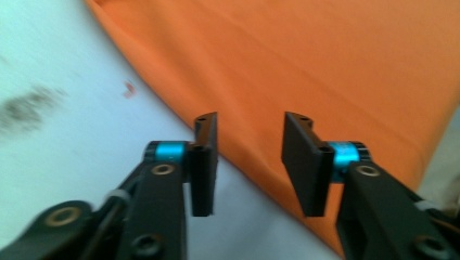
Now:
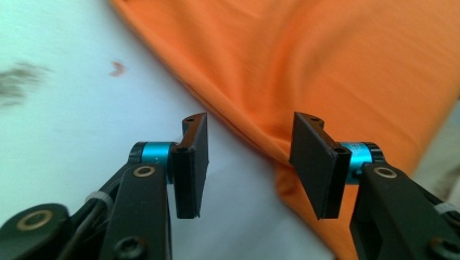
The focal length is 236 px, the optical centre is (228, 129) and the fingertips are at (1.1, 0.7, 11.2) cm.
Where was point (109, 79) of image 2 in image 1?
[122, 100]
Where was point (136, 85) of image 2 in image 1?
[147, 105]
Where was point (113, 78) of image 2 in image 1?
[126, 99]
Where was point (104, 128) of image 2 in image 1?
[120, 148]
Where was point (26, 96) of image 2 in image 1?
[44, 121]
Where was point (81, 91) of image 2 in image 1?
[96, 113]
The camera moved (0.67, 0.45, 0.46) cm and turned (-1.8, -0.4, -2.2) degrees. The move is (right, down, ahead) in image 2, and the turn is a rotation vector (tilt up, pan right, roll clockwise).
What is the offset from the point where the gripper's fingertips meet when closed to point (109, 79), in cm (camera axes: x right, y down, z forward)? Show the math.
Match in image 1: (122, 100)
Lens distortion: small
With the camera's turn undone = (122, 100) rotated by (1.8, 0.4, 2.2) degrees = (125, 89)
Shift in x = 125 - 109 = 16 px
Pixels from centre = 125 - 228 = -103 px
Depth = (focal length * move right - pixels from centre * move ahead) / shift = (236 * 0.67 - (-103) * 0.46) / 16 = (158.12 - (-47.38)) / 16 = 205.5 / 16 = 12.8 cm
Right of the camera = (x - centre x) * depth / focal length = (109 - 228) * 12.8 / 236 = -6.5 cm
Down from the camera = (y - centre y) * depth / focal length = (79 - 129) * 12.8 / 236 = -2.7 cm
Offset = (right, down, depth) - fingertips = (-6.5, -2.7, 12.8) - (1.1, 0.7, 11.2) = (-7.6, -3.4, 1.6) cm
If I closed now, would that point be between the fingertips? no
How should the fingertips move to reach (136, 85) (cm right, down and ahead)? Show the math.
Match in image 1: (147, 105)
Lens distortion: small
With the camera's turn undone = (147, 105) rotated by (1.8, 0.4, 2.2) degrees = (150, 94)
Shift in x = 150 - 136 = 14 px
Pixels from centre = 150 - 228 = -78 px
Depth = (focal length * move right - pixels from centre * move ahead) / shift = (236 * 0.67 - (-78) * 0.46) / 14 = (158.12 - (-35.88)) / 14 = 194 / 14 = 13.9 cm
Right of the camera = (x - centre x) * depth / focal length = (136 - 228) * 13.9 / 236 = -5.4 cm
Down from the camera = (y - centre y) * depth / focal length = (85 - 129) * 13.9 / 236 = -2.6 cm
Offset = (right, down, depth) - fingertips = (-5.4, -2.6, 13.9) - (1.1, 0.7, 11.2) = (-6.5, -3.3, 2.7) cm
If I closed now, would that point be between the fingertips? no
